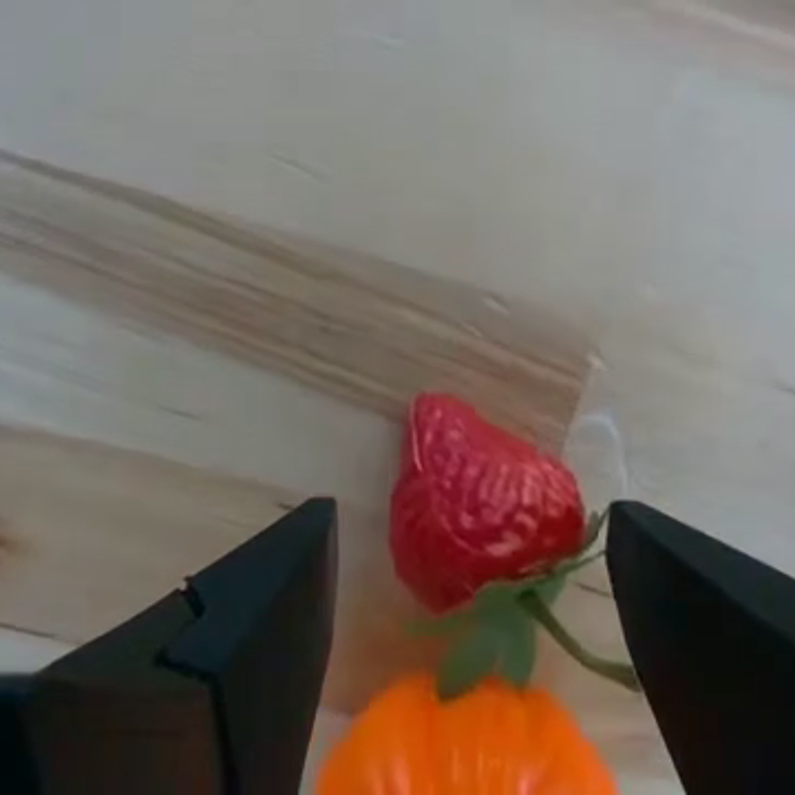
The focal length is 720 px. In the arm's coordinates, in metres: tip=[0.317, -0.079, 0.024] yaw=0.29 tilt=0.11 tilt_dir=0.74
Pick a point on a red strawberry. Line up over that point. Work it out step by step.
Red strawberry: pixel (475, 502)
Where the gripper would land: (473, 520)
Error right in the image ~ 0.001 m
Error up in the image ~ 0.002 m
Image right, in the arm's axes = (cos(yaw), sin(yaw)) = (cos(0.29), sin(0.29)) = (0.958, 0.286)
Image up, in the arm's axes = (-sin(yaw), cos(yaw)) = (-0.286, 0.958)
Move = error right * image right + error up * image up = 0.001 * (0.958, 0.286) + 0.002 * (-0.286, 0.958) = (0.000, 0.002) m
Goal = tip + move = (0.317, -0.079) + (0.000, 0.002) = (0.317, -0.077) m
Length of the move = sqrt(0.000**2 + 0.002**2) = 0.002 m
Already lined up (within 0.02 m)? 0.002 < 0.02, so yes
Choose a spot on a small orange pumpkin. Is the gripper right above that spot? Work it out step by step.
Small orange pumpkin: pixel (458, 749)
Where the gripper would land: (473, 520)
Error right in the image ~ -0.004 m
Error up in the image ~ -0.032 m
Image right, in the arm's axes = (cos(yaw), sin(yaw)) = (cos(0.29), sin(0.29)) = (0.958, 0.286)
Image up, in the arm's axes = (-sin(yaw), cos(yaw)) = (-0.286, 0.958)
Move = error right * image right + error up * image up = -0.004 * (0.958, 0.286) + (-0.032) * (-0.286, 0.958) = (0.005, -0.032) m
Goal = tip + move = (0.317, -0.079) + (0.005, -0.032) = (0.322, -0.111) m
Length of the move = sqrt(0.005**2 + (-0.032)**2) = 0.032 m
Lined up (within 0.02 m)? 0.032 >= 0.02, so no
